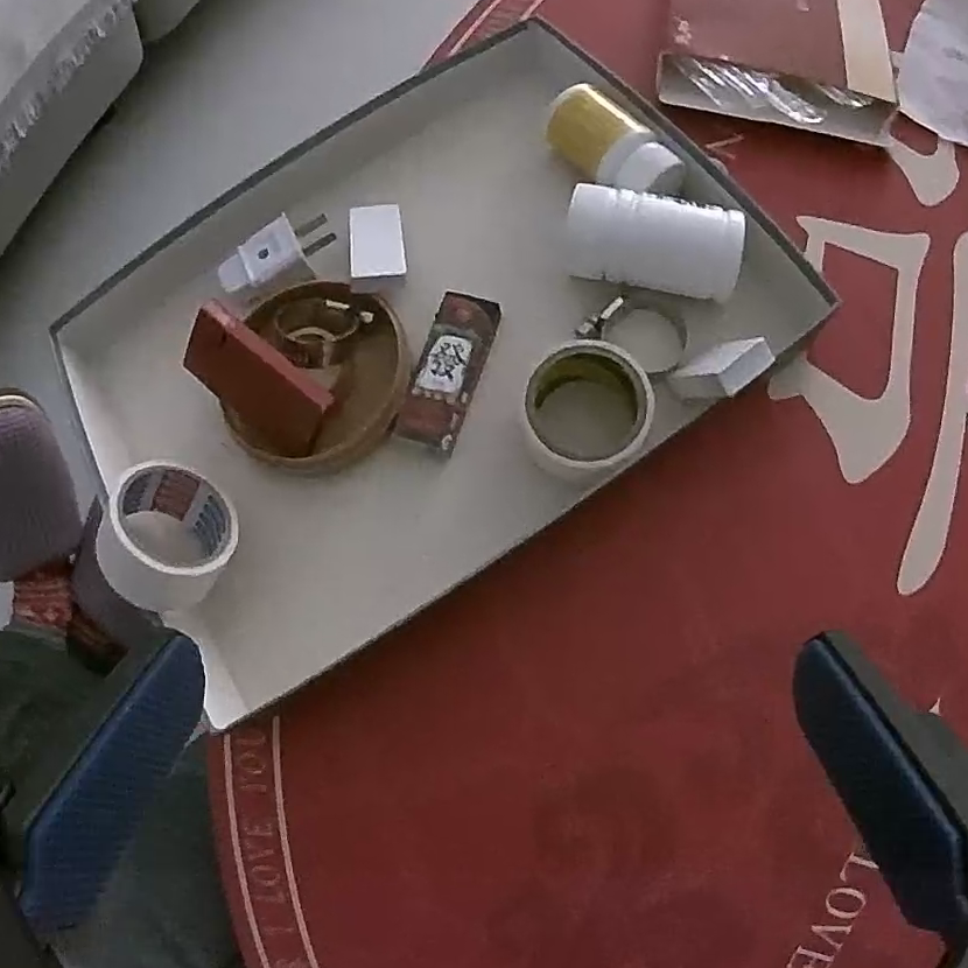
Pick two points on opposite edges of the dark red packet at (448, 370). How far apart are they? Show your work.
True size ≈ 6.6 cm
Endpoints: (421, 446), (475, 296)
Size in the image = √((475 - 421)² + (446 - 296)²) = 159 px
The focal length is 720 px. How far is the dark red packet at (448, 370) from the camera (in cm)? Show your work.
Distance = focal length × true size / size in the image = 720 × 6.6 / 159 = 29.9 cm
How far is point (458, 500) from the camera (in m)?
0.28
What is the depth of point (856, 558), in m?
0.26
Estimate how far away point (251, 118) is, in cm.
96.2
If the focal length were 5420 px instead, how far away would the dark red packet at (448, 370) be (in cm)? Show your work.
Distance = focal length × true size / size in the image = 5420 × 6.6 / 159 = 225.0 cm
